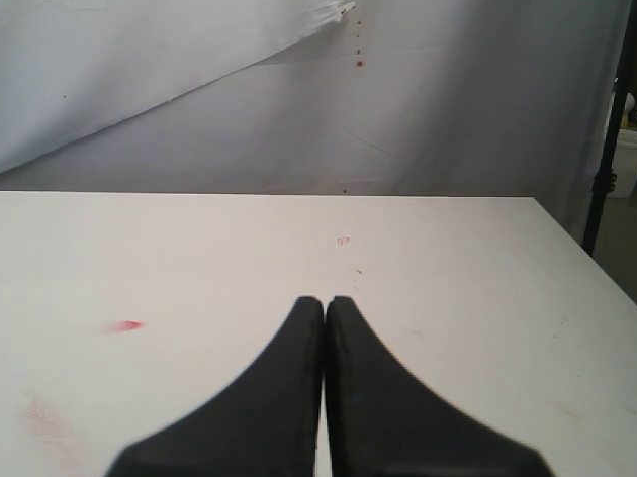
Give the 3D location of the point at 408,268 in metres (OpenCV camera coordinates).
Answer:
(0.100, 0.033, 0.555)

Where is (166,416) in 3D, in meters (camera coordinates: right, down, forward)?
(-0.111, 0.130, 0.371)

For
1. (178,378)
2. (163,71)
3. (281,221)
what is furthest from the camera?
(163,71)

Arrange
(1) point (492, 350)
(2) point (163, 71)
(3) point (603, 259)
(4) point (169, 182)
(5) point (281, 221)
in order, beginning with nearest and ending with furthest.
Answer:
(1) point (492, 350), (5) point (281, 221), (2) point (163, 71), (4) point (169, 182), (3) point (603, 259)

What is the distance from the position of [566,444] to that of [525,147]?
77.2cm

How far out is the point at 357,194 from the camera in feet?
3.423

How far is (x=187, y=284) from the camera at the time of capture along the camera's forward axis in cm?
51.7

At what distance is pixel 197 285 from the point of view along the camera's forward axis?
51.6 centimetres

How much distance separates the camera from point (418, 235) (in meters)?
0.621

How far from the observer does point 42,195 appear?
2.274ft

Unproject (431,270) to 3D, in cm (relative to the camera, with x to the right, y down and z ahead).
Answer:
(12.4, 3.5, 55.2)

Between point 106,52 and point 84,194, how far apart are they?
325mm

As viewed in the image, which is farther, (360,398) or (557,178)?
(557,178)

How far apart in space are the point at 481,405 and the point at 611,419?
94 millimetres

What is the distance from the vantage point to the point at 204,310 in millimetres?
480

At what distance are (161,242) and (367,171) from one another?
53.5 cm

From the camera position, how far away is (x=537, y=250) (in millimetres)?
598

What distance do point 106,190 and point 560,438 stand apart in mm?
907

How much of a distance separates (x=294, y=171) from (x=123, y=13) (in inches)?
16.26

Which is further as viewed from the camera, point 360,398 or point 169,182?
point 169,182

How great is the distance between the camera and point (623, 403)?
0.393 meters

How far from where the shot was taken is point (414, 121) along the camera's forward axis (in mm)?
976

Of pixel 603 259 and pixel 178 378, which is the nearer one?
pixel 178 378
